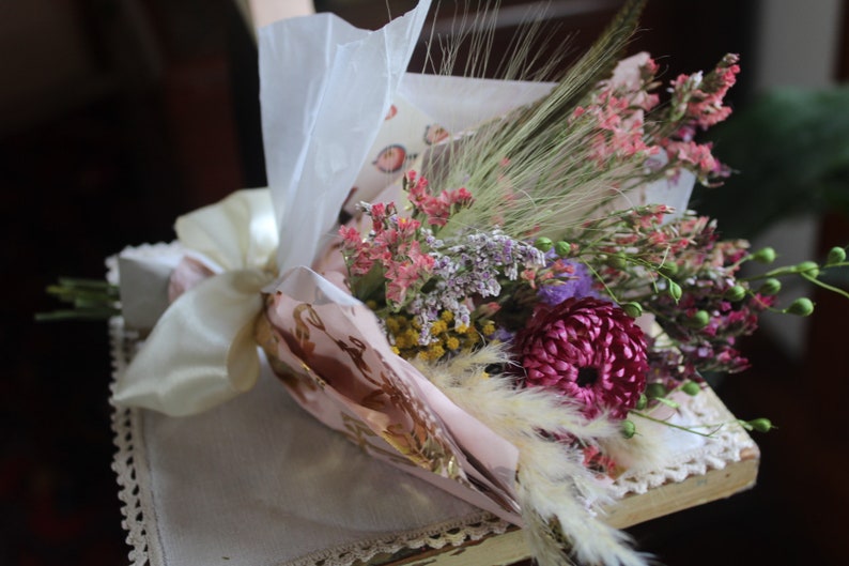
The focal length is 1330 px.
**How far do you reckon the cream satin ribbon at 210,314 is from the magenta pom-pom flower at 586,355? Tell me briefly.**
Best guess: 170 millimeters.

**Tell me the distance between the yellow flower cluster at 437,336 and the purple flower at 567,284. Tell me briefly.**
Just about 56 millimeters.

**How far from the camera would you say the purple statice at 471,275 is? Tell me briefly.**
Estimated at 494 millimeters.

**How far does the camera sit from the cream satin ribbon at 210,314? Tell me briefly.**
Maybe 572 millimeters.

